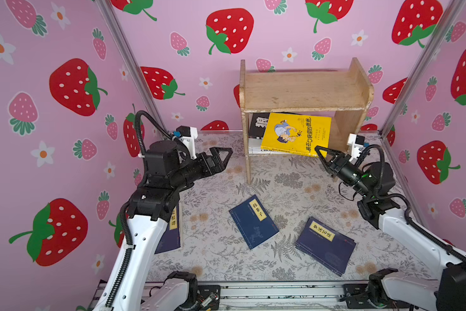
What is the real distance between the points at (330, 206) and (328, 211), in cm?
2.8
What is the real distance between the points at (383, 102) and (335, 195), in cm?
52.7
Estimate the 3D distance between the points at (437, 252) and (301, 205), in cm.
54.4
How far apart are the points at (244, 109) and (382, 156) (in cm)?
40.5
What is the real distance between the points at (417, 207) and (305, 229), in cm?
54.1
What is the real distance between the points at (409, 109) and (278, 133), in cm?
71.7
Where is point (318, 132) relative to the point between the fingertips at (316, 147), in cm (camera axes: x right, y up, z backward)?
1.1, 5.0, -1.7
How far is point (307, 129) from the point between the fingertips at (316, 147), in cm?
7.0
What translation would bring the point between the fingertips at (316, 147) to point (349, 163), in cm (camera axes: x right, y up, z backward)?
8.4, -4.7, 5.2
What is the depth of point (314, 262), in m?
0.83
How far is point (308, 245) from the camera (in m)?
0.85
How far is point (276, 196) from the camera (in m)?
1.00
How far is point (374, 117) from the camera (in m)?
1.22
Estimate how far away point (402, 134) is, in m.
1.16
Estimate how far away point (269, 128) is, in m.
0.79
